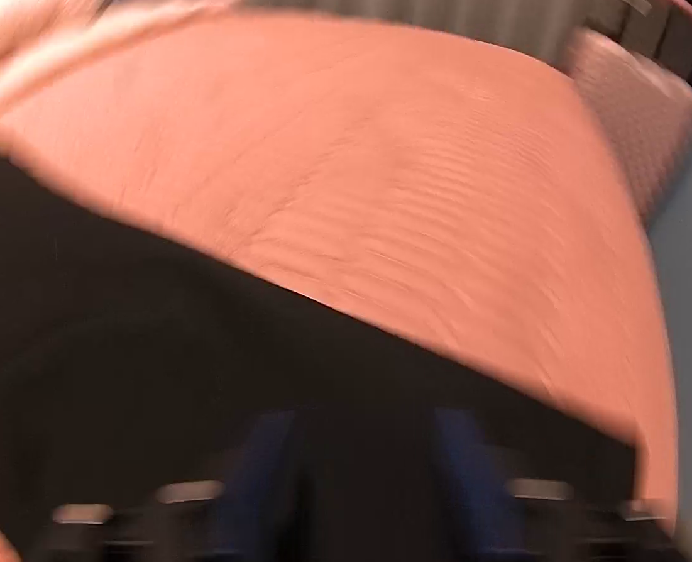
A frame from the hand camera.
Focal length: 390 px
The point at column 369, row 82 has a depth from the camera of 17.1 in.
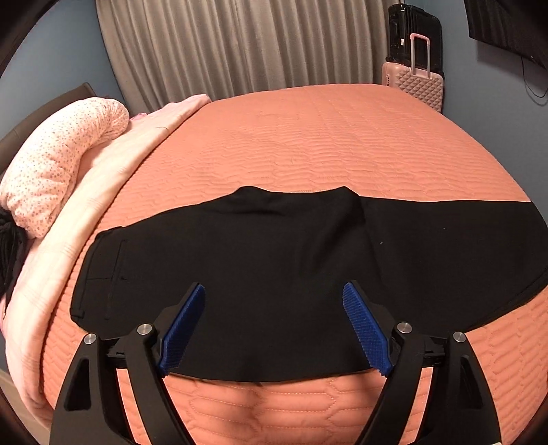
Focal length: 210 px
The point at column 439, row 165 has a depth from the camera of 12.1 in.
